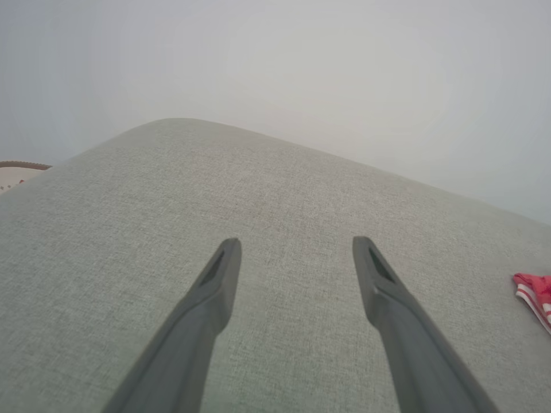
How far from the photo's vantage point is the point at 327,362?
0.587ft

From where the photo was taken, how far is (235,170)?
1.070 ft

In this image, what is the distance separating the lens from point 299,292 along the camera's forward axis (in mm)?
212

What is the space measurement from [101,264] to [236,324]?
109 mm

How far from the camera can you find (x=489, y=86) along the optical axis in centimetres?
50.2

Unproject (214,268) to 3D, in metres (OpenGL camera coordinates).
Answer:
(-0.019, -0.019, -0.091)

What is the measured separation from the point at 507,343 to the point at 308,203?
0.650ft

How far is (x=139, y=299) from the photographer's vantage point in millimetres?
197

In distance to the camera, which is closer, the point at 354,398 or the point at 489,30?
the point at 354,398

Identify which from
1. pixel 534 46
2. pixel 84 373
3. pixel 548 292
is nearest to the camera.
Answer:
pixel 84 373

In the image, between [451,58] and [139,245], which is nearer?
[139,245]

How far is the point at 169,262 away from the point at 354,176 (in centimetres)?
22.8

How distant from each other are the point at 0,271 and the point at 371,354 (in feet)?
0.85

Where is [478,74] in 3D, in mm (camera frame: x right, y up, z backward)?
(390, 256, -496)

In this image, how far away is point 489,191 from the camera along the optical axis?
628 mm

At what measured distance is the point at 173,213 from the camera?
26.3 cm

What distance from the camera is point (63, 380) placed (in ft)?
0.52

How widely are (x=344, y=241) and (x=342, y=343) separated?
0.09 meters

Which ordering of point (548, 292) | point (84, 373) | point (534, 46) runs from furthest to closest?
point (534, 46) > point (548, 292) > point (84, 373)

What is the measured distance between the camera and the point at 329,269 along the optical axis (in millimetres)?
228

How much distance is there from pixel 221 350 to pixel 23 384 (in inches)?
4.07

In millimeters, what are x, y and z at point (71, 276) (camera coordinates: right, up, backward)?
(-141, -48, -206)
